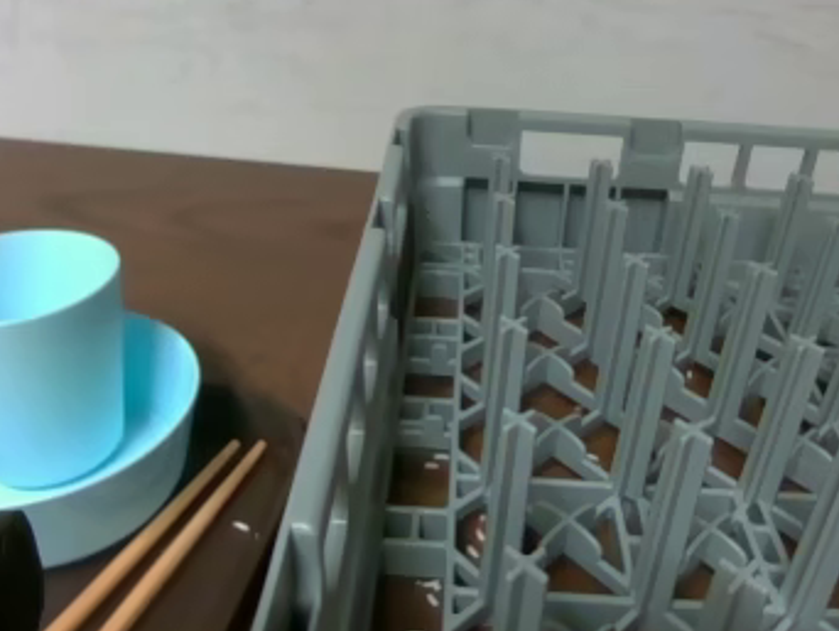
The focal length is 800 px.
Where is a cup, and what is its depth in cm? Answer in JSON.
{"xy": [30, 347], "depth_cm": 27.3}
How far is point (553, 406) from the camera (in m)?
0.375
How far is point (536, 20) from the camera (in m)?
0.548
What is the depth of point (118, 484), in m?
0.280
